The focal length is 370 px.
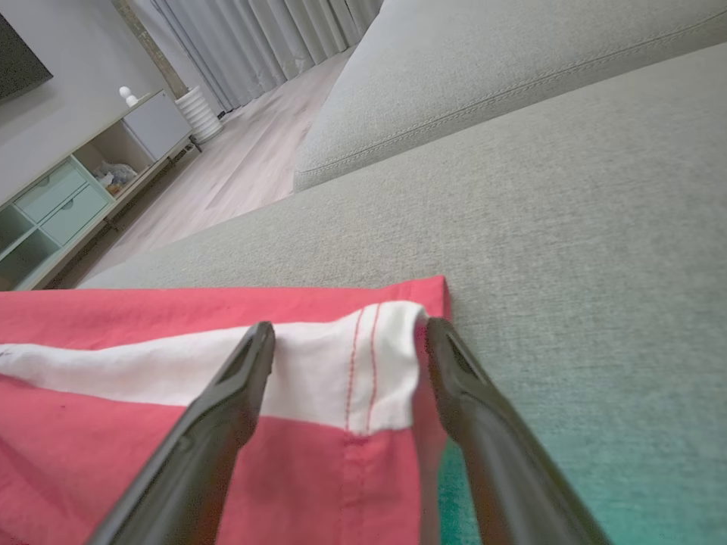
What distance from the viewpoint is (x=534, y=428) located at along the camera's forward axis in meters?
0.109

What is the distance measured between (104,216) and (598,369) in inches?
99.88

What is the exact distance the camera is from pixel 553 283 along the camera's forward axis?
0.142 metres

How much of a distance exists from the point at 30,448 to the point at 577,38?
539mm

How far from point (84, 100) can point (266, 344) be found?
3.288 m

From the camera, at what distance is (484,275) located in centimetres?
15.9

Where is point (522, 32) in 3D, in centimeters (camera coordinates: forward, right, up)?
(45.4, 18.2, 27.5)

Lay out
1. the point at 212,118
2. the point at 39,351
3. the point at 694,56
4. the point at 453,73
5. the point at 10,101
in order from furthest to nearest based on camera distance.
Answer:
1. the point at 212,118
2. the point at 10,101
3. the point at 453,73
4. the point at 694,56
5. the point at 39,351

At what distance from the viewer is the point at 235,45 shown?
3454 mm

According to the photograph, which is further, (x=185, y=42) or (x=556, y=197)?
(x=185, y=42)

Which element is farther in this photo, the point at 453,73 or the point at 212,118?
the point at 212,118

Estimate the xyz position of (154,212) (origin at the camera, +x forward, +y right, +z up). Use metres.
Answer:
(2.247, -1.273, 0.368)

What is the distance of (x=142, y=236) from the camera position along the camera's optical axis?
1.995 m

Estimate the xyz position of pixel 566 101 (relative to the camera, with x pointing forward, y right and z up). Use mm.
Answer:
(258, 133, 112)

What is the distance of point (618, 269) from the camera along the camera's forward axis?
13.5 cm

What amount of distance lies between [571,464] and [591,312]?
2.04 inches

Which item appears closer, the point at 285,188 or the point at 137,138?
the point at 285,188

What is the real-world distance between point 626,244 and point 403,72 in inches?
18.62

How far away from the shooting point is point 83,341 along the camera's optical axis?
0.160 m

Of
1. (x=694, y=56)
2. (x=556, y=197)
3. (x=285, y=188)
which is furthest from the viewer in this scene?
(x=285, y=188)

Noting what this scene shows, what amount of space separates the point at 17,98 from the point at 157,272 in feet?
9.067

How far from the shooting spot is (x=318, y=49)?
338.2 cm

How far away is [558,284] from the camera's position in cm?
14.1
